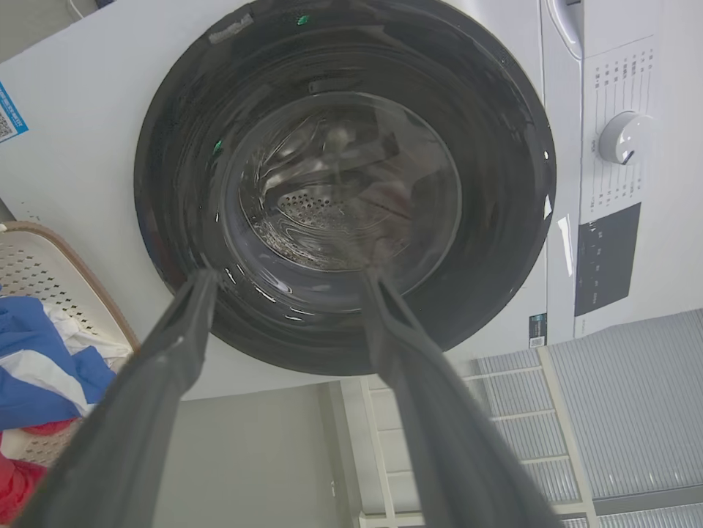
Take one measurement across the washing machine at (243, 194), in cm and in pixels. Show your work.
True span: about 76.6 cm
Endpoints: (6, 205), (581, 180)
Span in the image = sqrt((581 - 6)^2 + (205 - 180)^2) = 576 px
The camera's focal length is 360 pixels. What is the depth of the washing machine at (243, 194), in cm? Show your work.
Depth = focal length * true span / span in the image = 360 * 76.6 / 576 = 47.9 cm
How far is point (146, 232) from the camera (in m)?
0.463
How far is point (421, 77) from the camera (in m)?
0.354
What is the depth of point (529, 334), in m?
0.534
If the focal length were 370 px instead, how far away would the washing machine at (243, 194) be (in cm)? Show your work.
Depth = focal length * true span / span in the image = 370 * 76.6 / 576 = 49.2 cm
